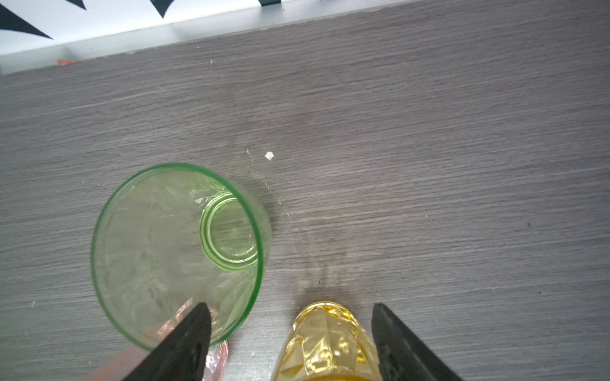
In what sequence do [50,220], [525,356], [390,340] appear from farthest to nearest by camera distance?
1. [50,220]
2. [525,356]
3. [390,340]

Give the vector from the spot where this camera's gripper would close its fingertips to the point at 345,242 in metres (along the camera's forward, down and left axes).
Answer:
(0.091, -0.009, -0.042)

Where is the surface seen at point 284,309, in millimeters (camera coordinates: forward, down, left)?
(188, 97, 11)

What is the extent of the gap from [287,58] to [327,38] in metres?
0.041

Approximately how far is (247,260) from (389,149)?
0.155m

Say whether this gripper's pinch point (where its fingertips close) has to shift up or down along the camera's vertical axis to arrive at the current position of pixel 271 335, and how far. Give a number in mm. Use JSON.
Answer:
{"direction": "down", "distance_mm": 68}

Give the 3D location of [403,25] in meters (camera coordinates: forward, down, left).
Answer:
(0.193, -0.140, -0.097)

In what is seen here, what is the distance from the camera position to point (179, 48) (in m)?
0.208

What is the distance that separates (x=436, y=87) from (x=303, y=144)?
12.5 cm

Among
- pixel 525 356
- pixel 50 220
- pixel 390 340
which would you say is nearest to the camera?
pixel 390 340

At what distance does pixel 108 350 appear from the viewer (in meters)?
0.199

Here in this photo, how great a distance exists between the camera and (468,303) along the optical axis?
176 mm

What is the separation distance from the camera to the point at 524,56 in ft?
0.599

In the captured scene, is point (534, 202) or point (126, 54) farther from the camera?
point (126, 54)

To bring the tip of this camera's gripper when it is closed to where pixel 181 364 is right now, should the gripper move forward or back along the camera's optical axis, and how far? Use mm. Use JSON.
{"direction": "back", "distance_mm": 20}

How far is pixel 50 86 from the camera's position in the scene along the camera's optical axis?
0.215 m

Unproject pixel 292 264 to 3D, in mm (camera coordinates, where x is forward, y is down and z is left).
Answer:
(189, 60, 4)

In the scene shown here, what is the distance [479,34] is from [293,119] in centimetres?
17.7

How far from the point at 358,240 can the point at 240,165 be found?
123 millimetres

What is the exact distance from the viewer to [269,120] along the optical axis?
0.197 metres

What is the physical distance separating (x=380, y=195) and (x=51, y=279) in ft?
1.048

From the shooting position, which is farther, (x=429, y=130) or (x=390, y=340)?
(x=429, y=130)

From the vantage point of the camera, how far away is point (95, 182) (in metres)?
0.207

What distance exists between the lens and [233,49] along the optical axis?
204 mm

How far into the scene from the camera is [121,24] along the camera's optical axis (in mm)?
206

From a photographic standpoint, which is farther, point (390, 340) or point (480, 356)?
point (480, 356)

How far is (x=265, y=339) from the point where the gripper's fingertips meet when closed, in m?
0.120
